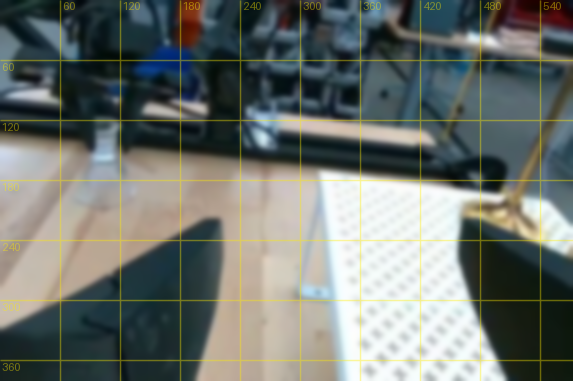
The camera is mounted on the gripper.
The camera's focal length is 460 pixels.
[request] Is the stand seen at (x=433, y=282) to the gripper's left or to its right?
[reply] right
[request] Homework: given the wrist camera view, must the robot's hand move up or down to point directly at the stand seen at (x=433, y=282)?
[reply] down
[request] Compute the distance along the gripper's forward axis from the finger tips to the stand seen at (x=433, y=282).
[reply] roughly 15.2 centimeters
